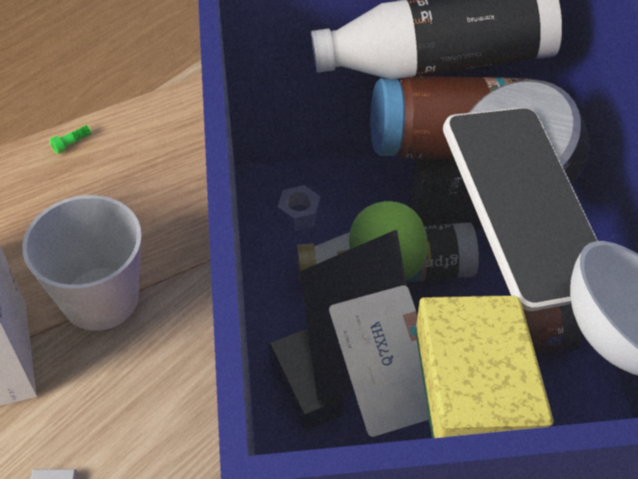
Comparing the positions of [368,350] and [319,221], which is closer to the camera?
[368,350]

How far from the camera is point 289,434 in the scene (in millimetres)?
665

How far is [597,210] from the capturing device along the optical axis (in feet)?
2.333

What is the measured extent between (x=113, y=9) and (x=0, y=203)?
4.956 ft

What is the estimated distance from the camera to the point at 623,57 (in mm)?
642

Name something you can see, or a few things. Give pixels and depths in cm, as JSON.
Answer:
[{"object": "sponge", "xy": [479, 366], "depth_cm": 50.3}, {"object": "bottle", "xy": [440, 37], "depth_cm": 65.8}]

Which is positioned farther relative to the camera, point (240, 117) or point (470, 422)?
point (240, 117)

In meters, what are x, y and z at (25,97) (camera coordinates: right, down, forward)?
(-0.638, -0.307, 2.020)

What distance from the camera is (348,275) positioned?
0.645m

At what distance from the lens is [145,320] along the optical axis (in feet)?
2.390

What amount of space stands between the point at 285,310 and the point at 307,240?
71mm

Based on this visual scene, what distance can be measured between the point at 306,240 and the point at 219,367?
1.076ft

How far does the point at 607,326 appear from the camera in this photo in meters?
0.488

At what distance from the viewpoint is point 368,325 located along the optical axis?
59.4cm

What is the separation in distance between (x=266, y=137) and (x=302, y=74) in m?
0.076

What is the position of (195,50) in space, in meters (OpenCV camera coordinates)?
(-0.280, -0.429, 2.117)

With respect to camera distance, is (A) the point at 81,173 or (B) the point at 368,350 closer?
(B) the point at 368,350

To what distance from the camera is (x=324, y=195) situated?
801 millimetres
